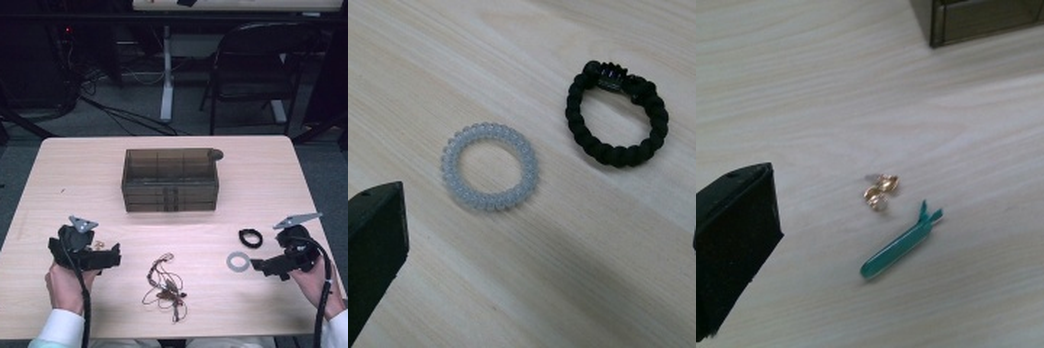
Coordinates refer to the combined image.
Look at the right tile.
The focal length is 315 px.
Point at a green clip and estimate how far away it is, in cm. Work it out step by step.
Pixel: (901, 242)
Edges: (867, 279), (930, 213)
Span in the image = √((930 - 867)² + (279 - 213)²) = 91 px
Physical span ≈ 4.9 cm
Depth = focal length × physical span / span in the image = 315 × 4.9 / 91 = 17.0 cm
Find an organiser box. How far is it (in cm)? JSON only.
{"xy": [1006, 18], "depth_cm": 22.1}
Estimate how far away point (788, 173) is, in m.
0.194
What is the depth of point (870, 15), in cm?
24.5
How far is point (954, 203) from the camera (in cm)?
18.3
